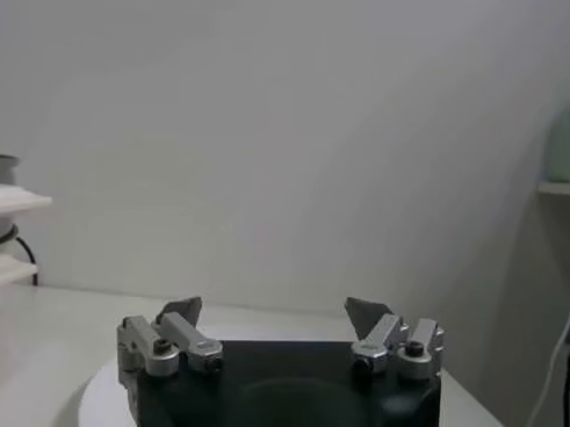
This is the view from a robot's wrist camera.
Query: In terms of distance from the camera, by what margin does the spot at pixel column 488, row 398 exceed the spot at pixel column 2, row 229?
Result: 0.399 meters
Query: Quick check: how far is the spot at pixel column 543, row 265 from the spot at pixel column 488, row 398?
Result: 0.263 meters
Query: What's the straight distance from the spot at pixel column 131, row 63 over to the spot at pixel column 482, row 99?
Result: 0.579 meters
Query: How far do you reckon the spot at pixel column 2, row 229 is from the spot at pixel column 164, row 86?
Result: 0.361 meters
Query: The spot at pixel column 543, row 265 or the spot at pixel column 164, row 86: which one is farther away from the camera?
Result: the spot at pixel column 543, row 265
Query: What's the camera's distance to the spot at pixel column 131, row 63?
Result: 0.593 meters
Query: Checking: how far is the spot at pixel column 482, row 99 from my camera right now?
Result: 0.654 meters
